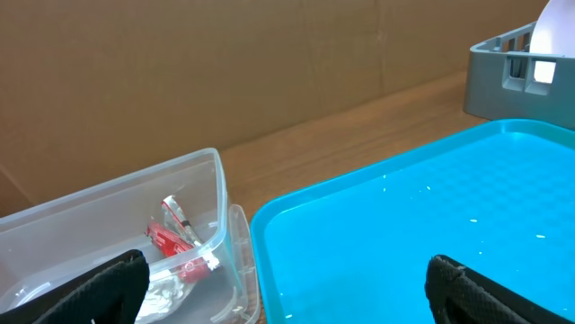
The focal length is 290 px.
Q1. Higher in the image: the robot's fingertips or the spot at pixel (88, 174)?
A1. the spot at pixel (88, 174)

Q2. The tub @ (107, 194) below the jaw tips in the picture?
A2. no

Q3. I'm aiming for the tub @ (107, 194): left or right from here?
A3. left

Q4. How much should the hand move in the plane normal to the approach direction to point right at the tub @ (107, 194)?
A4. 8.7 inches left, 4.7 inches down

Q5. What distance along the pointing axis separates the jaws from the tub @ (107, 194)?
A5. 9.1 inches

